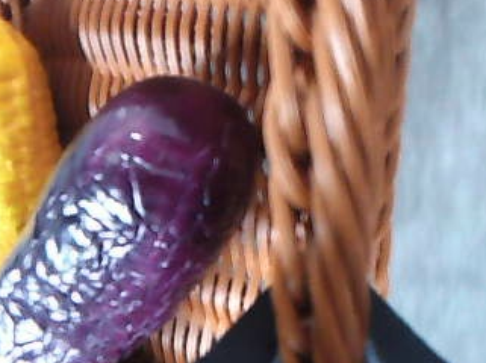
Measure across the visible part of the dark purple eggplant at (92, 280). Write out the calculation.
Real size ~ 3.4 cm
Opposite edges: (23, 238), (162, 324)
Apparent size = sqrt((162 - 23)**2 + (324 - 238)**2) = 163 px
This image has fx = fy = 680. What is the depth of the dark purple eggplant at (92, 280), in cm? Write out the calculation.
Depth = focal length * real size / apparent size = 680 * 3.4 / 163 = 14.2 cm
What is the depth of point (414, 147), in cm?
23.8
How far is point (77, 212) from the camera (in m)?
0.13
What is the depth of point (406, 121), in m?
0.24
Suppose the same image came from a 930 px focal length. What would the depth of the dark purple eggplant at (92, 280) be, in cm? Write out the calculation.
Depth = focal length * real size / apparent size = 930 * 3.4 / 163 = 19.4 cm
